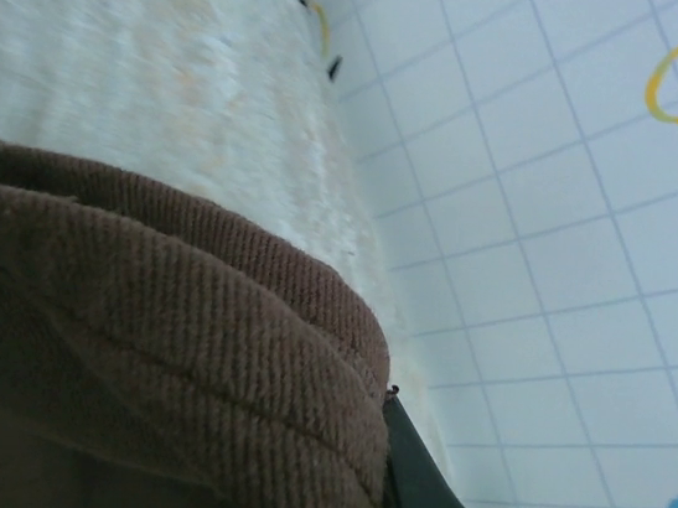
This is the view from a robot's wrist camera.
The z-distance from the camera to the spot at pixel 475,55 is 47 cm.
Along the optical axis, the spot at pixel 465,99 is offset behind the spot at pixel 34,41 by 20 cm.
Depth comparison of the spot at pixel 190,52 and the spot at pixel 382,170: the farther is the spot at pixel 382,170.
The camera is separated from the spot at pixel 201,21 by 39 cm.
From where the picture was taken, the spot at pixel 279,104 is about 44 cm away.
